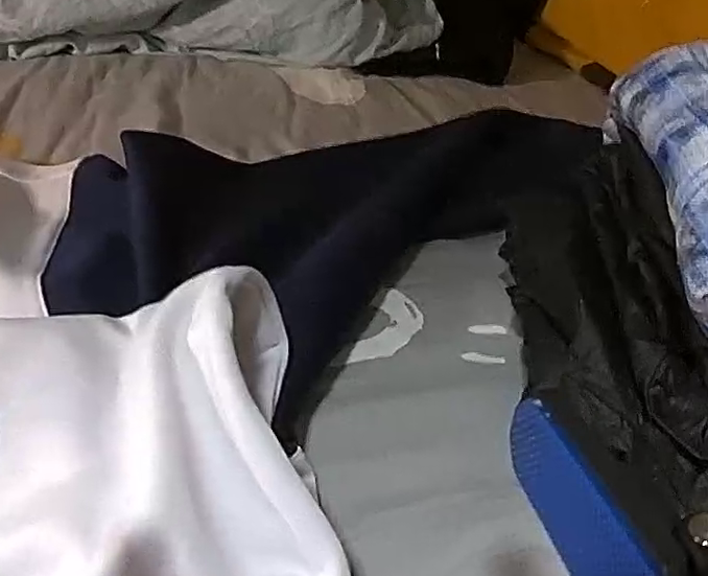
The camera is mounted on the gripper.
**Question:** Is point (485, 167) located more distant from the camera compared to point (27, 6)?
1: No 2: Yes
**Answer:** 1

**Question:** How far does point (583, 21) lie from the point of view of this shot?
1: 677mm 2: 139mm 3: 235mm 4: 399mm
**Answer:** 1

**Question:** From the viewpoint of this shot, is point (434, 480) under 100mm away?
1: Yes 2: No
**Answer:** 2

